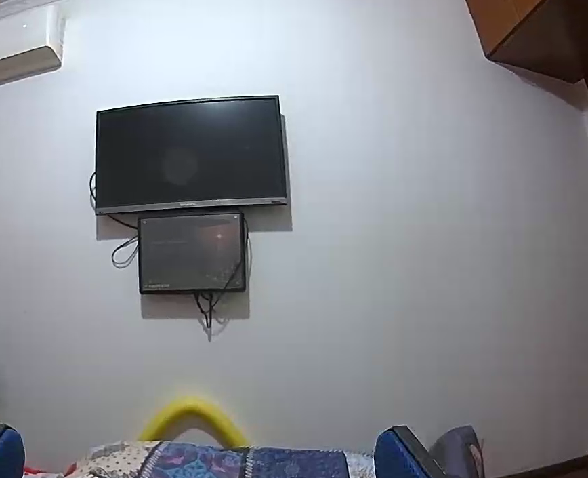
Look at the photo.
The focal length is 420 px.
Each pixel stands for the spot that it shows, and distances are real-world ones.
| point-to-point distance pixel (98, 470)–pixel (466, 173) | 1.7 meters |
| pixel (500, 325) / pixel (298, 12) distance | 1.6 meters |
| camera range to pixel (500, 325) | 1.6 meters |
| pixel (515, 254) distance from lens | 1.7 meters |
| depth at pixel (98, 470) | 0.7 meters |
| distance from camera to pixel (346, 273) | 1.6 meters |
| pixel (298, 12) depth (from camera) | 1.7 meters |
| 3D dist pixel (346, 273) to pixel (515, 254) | 0.8 meters |
